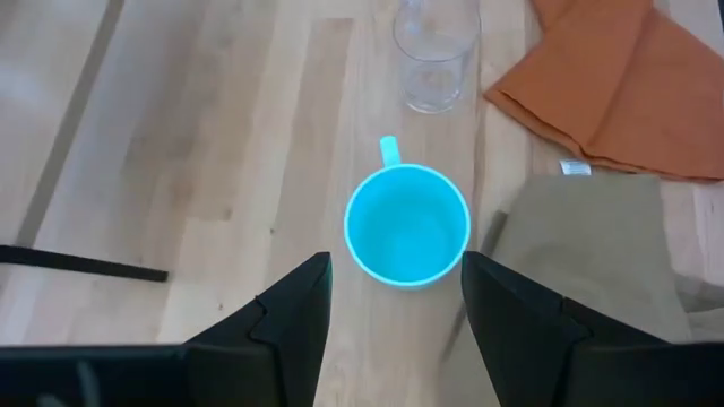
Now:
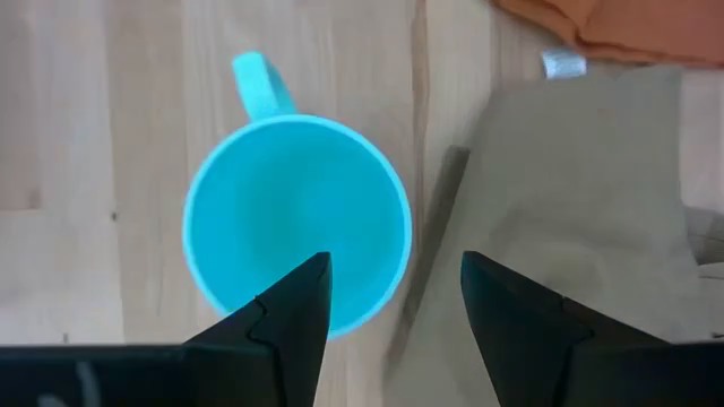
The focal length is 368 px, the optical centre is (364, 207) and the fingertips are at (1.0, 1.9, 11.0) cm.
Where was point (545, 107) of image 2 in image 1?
[562, 192]
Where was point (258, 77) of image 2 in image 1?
[392, 145]
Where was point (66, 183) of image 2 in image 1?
[248, 207]
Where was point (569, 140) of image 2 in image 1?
[580, 214]
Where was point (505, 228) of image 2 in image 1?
[532, 262]
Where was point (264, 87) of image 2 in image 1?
[395, 150]
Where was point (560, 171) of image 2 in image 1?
[573, 233]
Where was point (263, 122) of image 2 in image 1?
[395, 166]
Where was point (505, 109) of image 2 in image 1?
[534, 189]
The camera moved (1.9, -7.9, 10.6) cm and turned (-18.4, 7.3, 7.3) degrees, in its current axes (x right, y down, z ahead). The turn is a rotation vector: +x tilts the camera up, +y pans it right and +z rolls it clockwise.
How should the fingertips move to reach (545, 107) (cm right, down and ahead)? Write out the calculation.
Match in image 1: (562, 192)
Lens distortion: small
Without the rotation = (562, 192) rotated by (18.4, -7.3, -7.3) degrees = (506, 49)
Parallax in y = 49 - 107 = -58 px
Pixels from centre = 49 - 207 = -158 px
Depth = (focal length * move down - pixels from centre * move ahead) / parallax = (368 * (-7.9) - (-158) * 10.6) / (-58) = (-2907.2 - (-1674.8)) / (-58) = -1232.4 / (-58) = 21.2 cm
Right of the camera = (x - centre x) * depth / focal length = (545 - 364) * 21.2 / 368 = 10.4 cm
Down from the camera = (y - centre y) * depth / focal length = (107 - 207) * 21.2 / 368 = -5.8 cm
Offset = (right, down, depth) - fingertips = (10.4, -5.8, 21.2) - (1.0, 1.9, 11.0) = (9.4, -7.7, 10.2) cm
Is that point where the fingertips would close? no
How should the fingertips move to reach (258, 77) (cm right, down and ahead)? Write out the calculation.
Match in image 1: (392, 145)
Lens distortion: small
Without the rotation = (392, 145) rotated by (18.4, -7.3, -7.3) degrees = (328, 11)
Parallax in x = 328 - 258 = 70 px
Pixels from centre = 328 - 364 = -36 px
Depth = (focal length * move right - pixels from centre * move ahead) / parallax = (368 * 1.9 - (-36) * 10.6) / 70 = (699.2 - (-381.6)) / 70 = 1080.8 / 70 = 15.4 cm
Right of the camera = (x - centre x) * depth / focal length = (258 - 364) * 15.4 / 368 = -4.4 cm
Down from the camera = (y - centre y) * depth / focal length = (77 - 207) * 15.4 / 368 = -5.4 cm
Offset = (right, down, depth) - fingertips = (-4.4, -5.4, 15.4) - (1.0, 1.9, 11.0) = (-5.4, -7.3, 4.4) cm
Is that point where the fingertips would close? no
